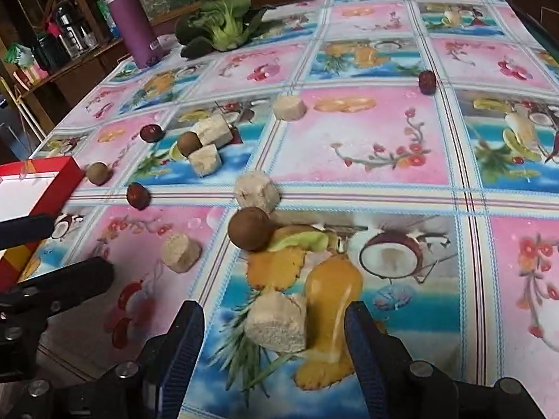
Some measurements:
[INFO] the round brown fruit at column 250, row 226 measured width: 2.5 centimeters
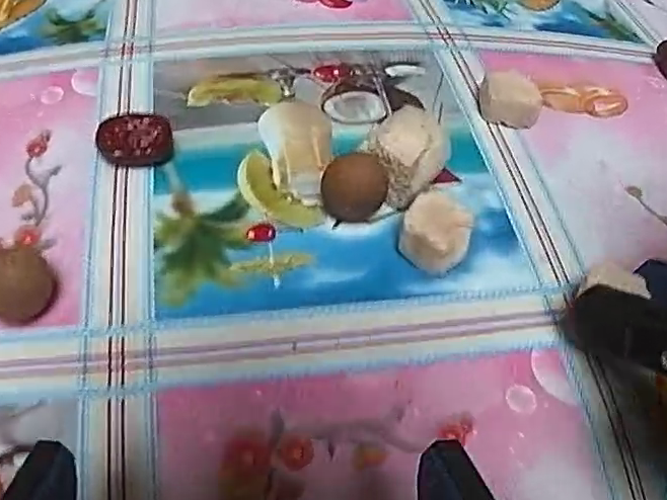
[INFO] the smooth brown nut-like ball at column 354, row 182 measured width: 2.1 centimeters
